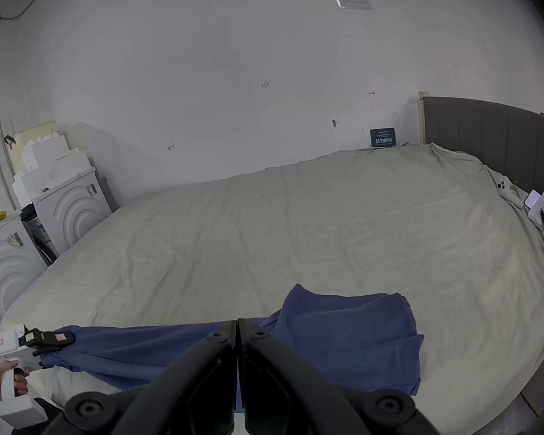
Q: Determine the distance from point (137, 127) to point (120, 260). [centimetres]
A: 99.5
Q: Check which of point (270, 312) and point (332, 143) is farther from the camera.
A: point (332, 143)
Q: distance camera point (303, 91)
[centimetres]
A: 104.9
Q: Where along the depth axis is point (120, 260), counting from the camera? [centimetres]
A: 52.9
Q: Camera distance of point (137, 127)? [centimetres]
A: 109.2
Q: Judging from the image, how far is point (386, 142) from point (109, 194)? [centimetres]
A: 199.6
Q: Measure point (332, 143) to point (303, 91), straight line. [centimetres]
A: 34.2
